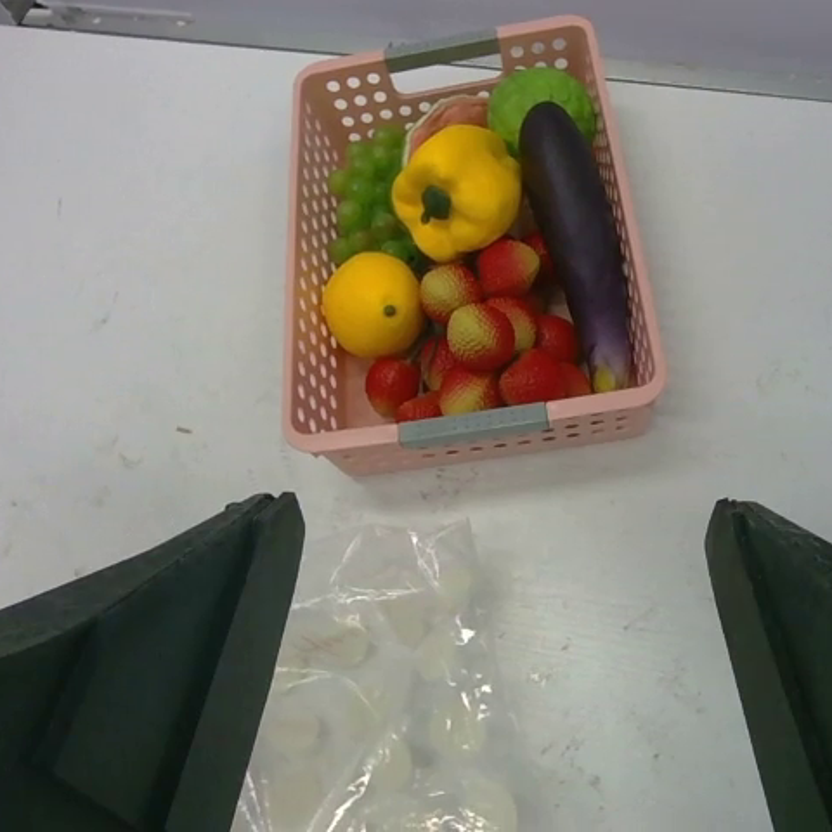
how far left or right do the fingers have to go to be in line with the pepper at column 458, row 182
29 mm left
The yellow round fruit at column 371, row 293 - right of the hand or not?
no
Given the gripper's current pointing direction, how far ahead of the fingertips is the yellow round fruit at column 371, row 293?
259 mm
